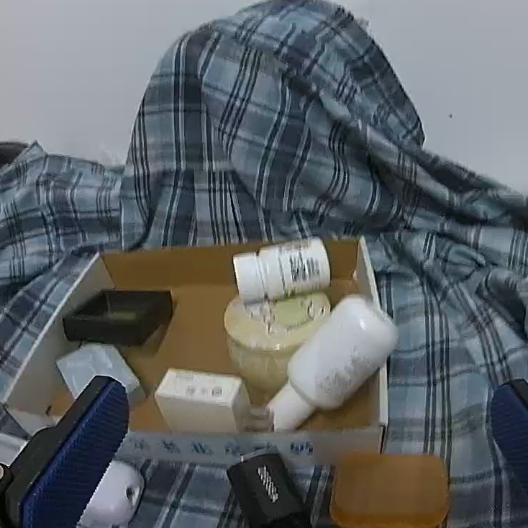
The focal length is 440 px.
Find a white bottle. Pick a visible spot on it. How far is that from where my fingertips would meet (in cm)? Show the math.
Where the fingertips would meet: at (309, 376), depth ≈ 12.9 cm
White bottle: at (336, 349), depth ≈ 22.6 cm
Ahead = object depth - fingertip depth = 22.6 - 12.9 = 9.7 cm
Right of the fingertips ≈ 1.5 cm
Down from the fingertips ≈ 1.3 cm
Distance = √(ahead² + right² + down²) = √(9.7² + 1.5² + 1.3²) = 9.9 cm
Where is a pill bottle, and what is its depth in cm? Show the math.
Position in the image: (283, 270)
Edge pixels: (235, 281), (329, 260)
Apparent span = √((329 - 235)² + (281 - 260)²) = 96 px
Actual span ≈ 5.8 cm
Distance = focal length × actual span / apparent span = 440 × 5.8 / 96 = 26.6 cm
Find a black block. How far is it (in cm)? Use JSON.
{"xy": [268, 493], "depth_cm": 19.1}
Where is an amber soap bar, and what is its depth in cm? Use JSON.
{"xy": [390, 493], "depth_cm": 19.4}
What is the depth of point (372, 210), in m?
0.389
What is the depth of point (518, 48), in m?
0.406
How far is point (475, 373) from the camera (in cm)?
25.6
